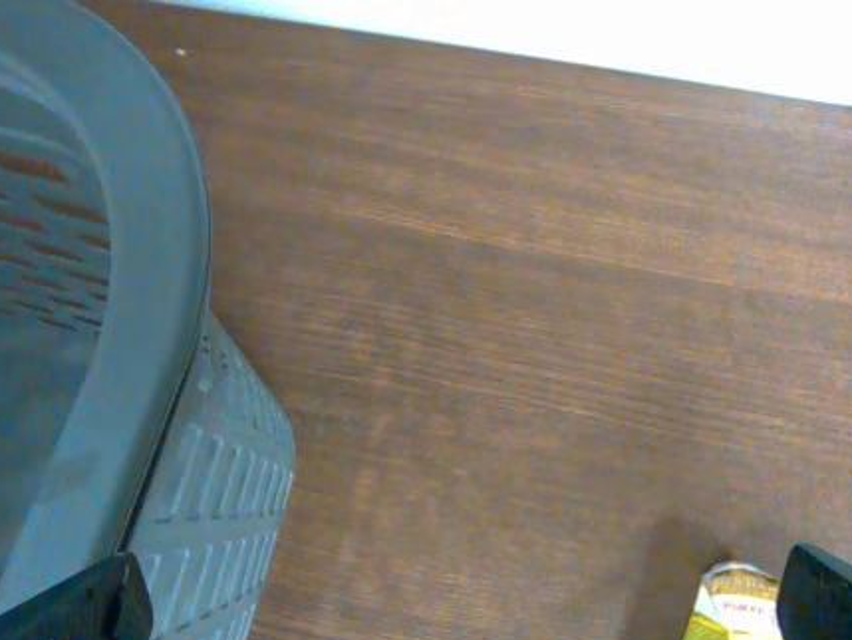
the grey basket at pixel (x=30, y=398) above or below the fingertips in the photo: above
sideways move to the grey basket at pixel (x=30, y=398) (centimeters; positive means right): -26
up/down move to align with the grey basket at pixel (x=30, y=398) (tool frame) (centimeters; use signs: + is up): -12
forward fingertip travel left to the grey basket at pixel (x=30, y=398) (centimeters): 26
